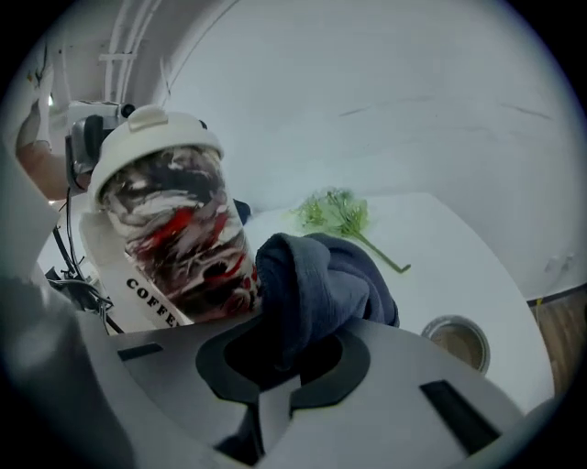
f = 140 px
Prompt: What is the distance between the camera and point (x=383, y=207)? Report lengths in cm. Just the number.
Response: 34.7

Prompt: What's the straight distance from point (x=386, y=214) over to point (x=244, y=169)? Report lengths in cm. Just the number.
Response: 73.7

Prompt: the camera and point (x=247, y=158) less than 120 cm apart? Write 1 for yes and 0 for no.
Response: 1

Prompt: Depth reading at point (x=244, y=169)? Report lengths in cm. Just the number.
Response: 72.7

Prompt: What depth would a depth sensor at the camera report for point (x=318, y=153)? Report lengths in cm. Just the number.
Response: 50.9

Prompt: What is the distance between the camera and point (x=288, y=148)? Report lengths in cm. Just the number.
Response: 55.5

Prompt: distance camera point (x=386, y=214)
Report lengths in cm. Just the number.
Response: 30.7

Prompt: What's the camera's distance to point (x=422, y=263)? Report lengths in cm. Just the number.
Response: 15.7

